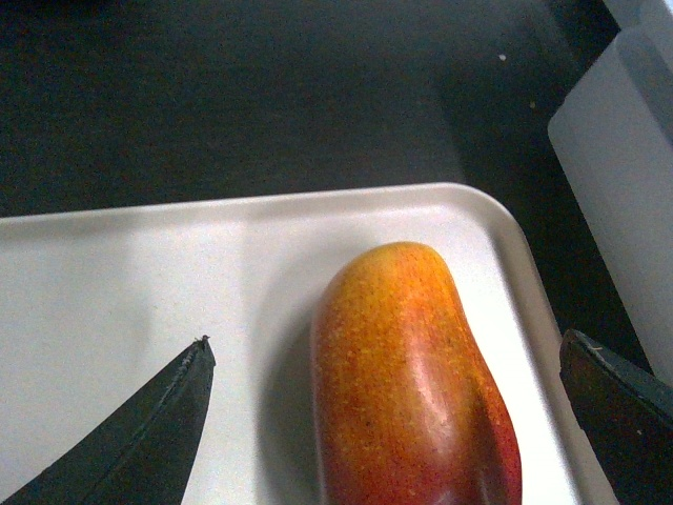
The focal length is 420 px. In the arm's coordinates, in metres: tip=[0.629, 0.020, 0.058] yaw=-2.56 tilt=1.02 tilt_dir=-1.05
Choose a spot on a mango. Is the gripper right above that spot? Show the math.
Mango: pixel (410, 380)
Going straight down, the gripper lands at: (375, 373)
Error right in the image ≈ 0.009 m
Error up in the image ≈ -0.002 m
Image right, in the arm's axes = (cos(yaw), sin(yaw)) = (cos(-2.56), sin(-2.56)) = (-0.836, -0.549)
Image up, in the arm's axes = (-sin(yaw), cos(yaw)) = (0.549, -0.836)
Move = error right × image right + error up × image up = 0.009 × (-0.836, -0.549) + (-0.002) × (0.549, -0.836) = (-0.009, -0.003) m
Goal = tip + move = (0.629, 0.020) + (-0.009, -0.003) = (0.620, 0.017) m
Length of the move = √((-0.009)² + (-0.003)²) = 0.009 m
Lined up (within 0.02 m)? 0.009 < 0.02, so yes
